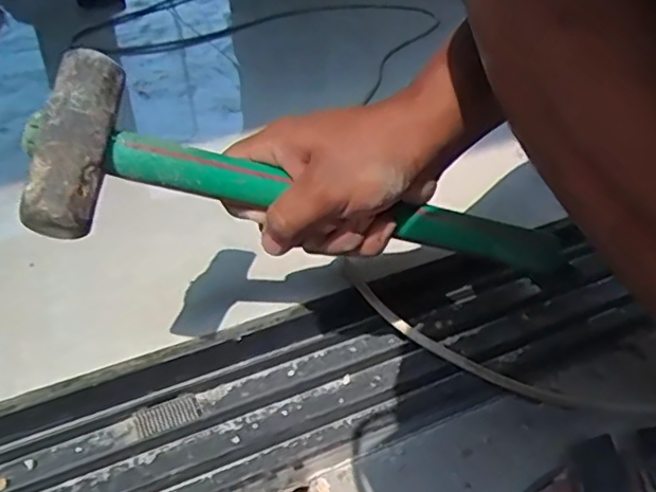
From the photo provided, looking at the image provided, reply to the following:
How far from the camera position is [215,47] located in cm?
117.7

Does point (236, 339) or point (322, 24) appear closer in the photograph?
point (236, 339)

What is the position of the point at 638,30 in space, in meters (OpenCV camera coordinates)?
(0.103, -0.072, 0.212)

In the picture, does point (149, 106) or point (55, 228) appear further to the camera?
point (149, 106)

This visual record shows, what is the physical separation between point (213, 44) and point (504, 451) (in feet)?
3.164

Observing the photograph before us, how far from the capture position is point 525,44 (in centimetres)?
24.3

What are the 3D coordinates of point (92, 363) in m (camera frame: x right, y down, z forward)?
(-0.165, 0.082, 0.450)

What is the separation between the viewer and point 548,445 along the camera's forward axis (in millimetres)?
439

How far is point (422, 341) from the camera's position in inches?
18.99

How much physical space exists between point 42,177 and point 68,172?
1.2cm

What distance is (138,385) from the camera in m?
0.464

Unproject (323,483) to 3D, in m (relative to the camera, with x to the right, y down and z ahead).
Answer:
(-0.003, 0.157, 0.425)

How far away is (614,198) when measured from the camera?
0.885 feet

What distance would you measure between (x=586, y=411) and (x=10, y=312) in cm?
44.6

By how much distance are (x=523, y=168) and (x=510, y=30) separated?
1.366 ft

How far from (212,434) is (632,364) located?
1.069ft

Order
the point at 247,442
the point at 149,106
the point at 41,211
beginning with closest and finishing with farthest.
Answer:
the point at 41,211 < the point at 247,442 < the point at 149,106

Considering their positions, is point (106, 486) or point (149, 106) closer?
point (106, 486)

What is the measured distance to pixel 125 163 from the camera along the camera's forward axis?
331 millimetres

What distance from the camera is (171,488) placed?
0.402m

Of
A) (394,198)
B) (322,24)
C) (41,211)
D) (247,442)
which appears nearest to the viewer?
(41,211)

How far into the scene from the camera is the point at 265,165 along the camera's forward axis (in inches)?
13.89

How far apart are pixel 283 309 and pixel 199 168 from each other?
18.7cm
